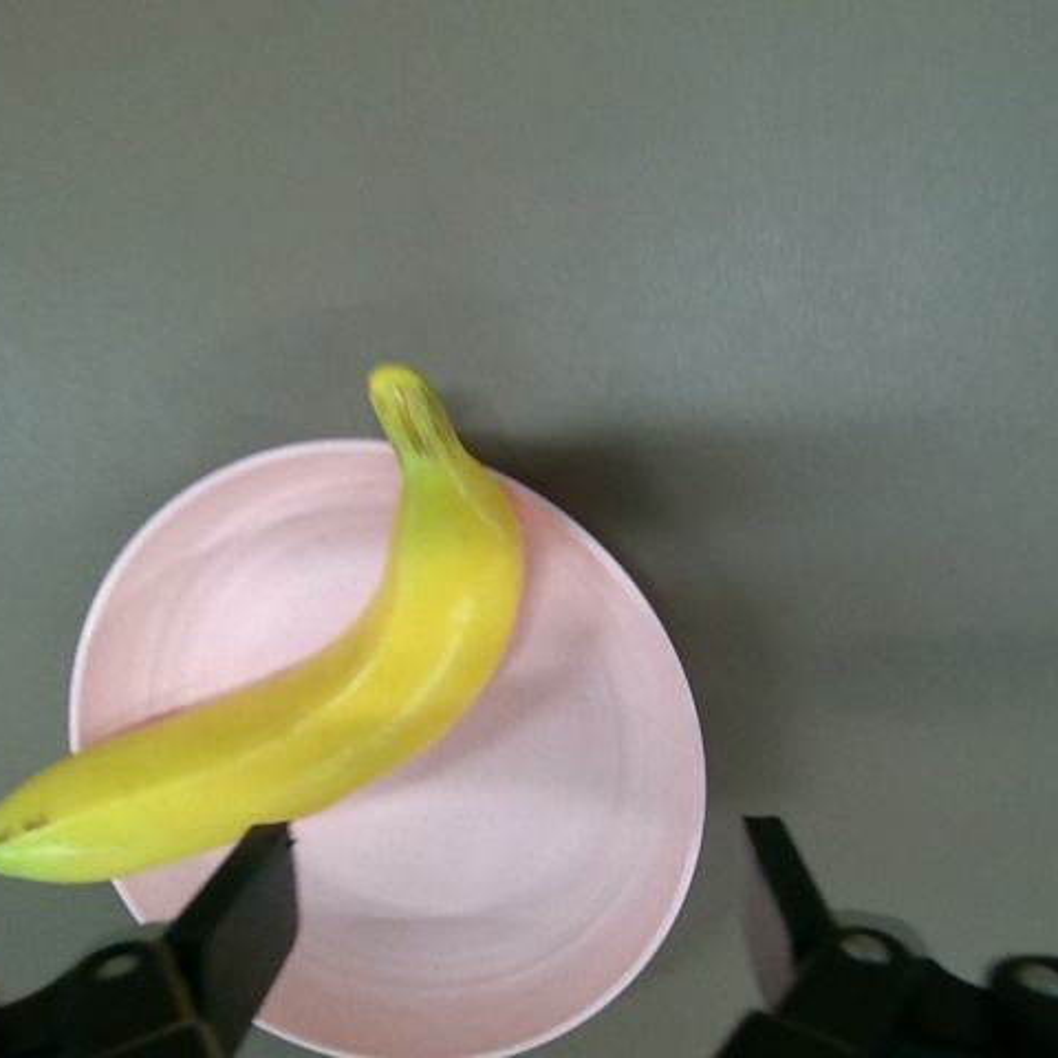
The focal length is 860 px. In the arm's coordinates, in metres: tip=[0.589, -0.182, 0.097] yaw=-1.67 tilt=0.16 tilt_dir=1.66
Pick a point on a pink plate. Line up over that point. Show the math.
Pink plate: at (525, 884)
Spot straight below the gripper: (585, 683)
Offset right in the image ≈ -0.020 m
Offset up in the image ≈ -0.068 m
Image right, in the arm's axes = (cos(yaw), sin(yaw)) = (cos(-1.67), sin(-1.67)) = (-0.099, -0.995)
Image up, in the arm's axes = (-sin(yaw), cos(yaw)) = (0.995, -0.099)
Move = offset right × image right + offset up × image up = -0.020 × (-0.099, -0.995) + (-0.068) × (0.995, -0.099) = (-0.066, 0.027) m
New position = tip + move = (0.589, -0.182) + (-0.066, 0.027) = (0.523, -0.155) m
Length of the move = √((-0.066)² + 0.027²) = 0.071 m
Already lined up (within 0.02 m)? 0.071 ≥ 0.02, so no
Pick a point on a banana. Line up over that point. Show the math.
Banana: at (285, 719)
Spot straight below the gripper: (585, 683)
Offset right in the image ≈ -0.080 m
Offset up in the image ≈ -0.003 m
Image right, in the arm's axes = (cos(yaw), sin(yaw)) = (cos(-1.67), sin(-1.67)) = (-0.099, -0.995)
Image up, in the arm's axes = (-sin(yaw), cos(yaw)) = (0.995, -0.099)
Move = offset right × image right + offset up × image up = -0.080 × (-0.099, -0.995) + (-0.003) × (0.995, -0.099) = (0.005, 0.080) m
New position = tip + move = (0.589, -0.182) + (0.005, 0.080) = (0.594, -0.102) m
Length of the move = √(0.005² + 0.080²) = 0.080 m
Already lined up (within 0.02 m)? 0.080 ≥ 0.02, so no
